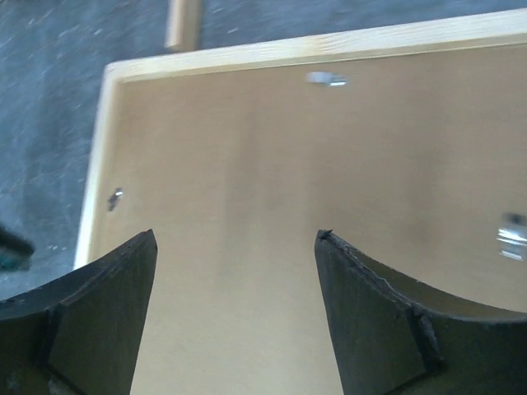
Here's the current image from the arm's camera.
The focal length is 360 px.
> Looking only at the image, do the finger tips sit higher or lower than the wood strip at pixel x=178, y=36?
lower
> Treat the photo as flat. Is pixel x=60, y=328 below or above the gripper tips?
below
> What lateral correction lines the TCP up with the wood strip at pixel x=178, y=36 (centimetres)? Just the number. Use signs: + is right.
-4.6
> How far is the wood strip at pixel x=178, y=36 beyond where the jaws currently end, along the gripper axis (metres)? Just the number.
0.195
